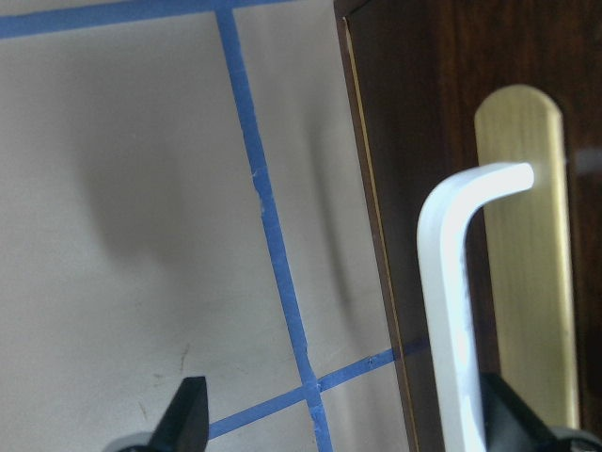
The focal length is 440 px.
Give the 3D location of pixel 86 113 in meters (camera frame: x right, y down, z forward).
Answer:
(-0.111, -0.058, 0.223)

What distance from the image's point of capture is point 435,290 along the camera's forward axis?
14.3 cm

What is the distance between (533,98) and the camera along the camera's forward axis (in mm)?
137

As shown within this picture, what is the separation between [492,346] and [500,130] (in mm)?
86

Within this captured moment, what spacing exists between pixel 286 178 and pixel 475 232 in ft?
0.410

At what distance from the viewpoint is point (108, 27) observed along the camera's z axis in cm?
22.0

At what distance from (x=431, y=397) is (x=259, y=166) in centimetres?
17.9

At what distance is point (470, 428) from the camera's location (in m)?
0.143

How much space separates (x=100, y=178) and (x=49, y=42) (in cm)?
6.9

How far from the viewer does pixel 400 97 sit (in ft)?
0.709

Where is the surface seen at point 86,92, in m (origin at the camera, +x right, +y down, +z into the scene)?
(-0.110, -0.069, 0.221)

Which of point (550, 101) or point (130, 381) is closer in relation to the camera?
point (550, 101)

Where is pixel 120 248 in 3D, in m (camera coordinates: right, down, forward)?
(-0.099, 0.011, 0.237)

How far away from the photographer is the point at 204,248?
25.2cm

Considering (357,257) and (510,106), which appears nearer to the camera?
(510,106)

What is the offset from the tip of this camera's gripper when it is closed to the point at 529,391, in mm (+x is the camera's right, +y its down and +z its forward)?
(72, 4, 3)

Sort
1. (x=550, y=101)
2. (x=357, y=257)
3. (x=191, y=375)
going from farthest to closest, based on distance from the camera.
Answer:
(x=357, y=257) > (x=191, y=375) > (x=550, y=101)

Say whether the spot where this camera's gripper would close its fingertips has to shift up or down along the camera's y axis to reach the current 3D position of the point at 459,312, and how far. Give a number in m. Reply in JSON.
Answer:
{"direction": "up", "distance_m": 0.030}

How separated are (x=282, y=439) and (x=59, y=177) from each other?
0.685 feet

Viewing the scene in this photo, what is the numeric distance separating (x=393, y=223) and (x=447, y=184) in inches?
4.49

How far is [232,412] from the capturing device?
0.273 metres

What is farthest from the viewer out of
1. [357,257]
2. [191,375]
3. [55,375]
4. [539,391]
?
[357,257]

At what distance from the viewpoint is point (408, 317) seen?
0.892 ft

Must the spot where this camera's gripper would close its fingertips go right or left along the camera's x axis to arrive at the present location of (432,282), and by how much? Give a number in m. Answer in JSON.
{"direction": "right", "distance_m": 0.030}

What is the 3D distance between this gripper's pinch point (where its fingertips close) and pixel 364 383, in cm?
15.3

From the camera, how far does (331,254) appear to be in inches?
11.01

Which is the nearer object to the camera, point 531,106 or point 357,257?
point 531,106
